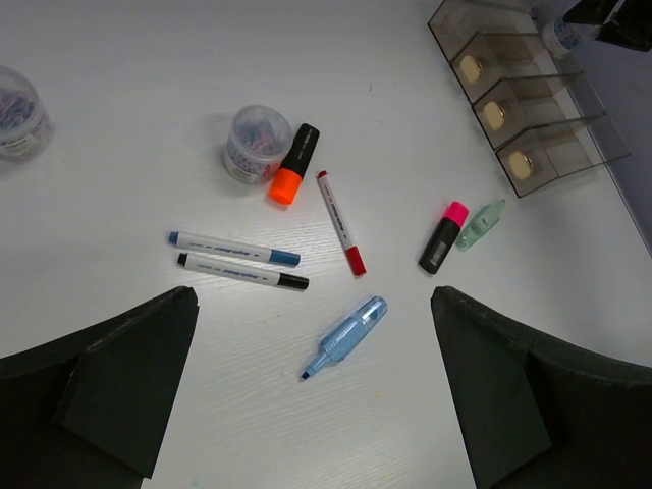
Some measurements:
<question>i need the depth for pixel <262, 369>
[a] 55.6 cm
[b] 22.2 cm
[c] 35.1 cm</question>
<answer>[c] 35.1 cm</answer>
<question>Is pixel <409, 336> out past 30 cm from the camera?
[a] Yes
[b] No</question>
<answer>[a] Yes</answer>
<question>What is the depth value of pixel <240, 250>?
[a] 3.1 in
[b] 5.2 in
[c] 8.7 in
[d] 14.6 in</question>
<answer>[d] 14.6 in</answer>
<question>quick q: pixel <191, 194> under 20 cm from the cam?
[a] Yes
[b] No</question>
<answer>[b] No</answer>
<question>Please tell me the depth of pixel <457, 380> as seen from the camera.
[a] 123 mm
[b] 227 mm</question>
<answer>[a] 123 mm</answer>
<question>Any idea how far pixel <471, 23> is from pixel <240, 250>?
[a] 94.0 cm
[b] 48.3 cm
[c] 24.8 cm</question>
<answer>[b] 48.3 cm</answer>
